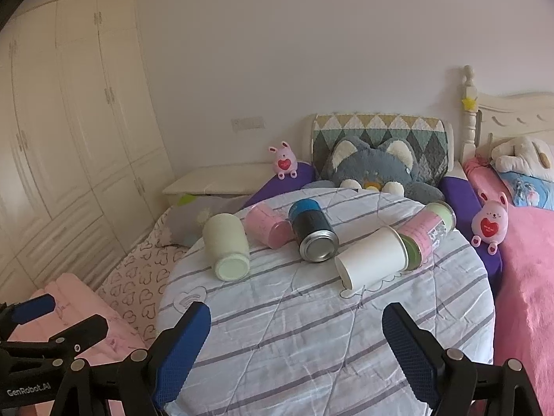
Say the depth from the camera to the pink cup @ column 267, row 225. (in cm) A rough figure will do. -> 41
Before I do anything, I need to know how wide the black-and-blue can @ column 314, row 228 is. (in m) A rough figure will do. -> 0.06
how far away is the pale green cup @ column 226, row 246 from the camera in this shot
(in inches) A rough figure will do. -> 14
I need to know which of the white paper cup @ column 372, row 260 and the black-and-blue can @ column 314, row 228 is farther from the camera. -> black-and-blue can
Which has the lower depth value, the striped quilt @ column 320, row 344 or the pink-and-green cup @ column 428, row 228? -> striped quilt
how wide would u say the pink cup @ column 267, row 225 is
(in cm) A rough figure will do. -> 6
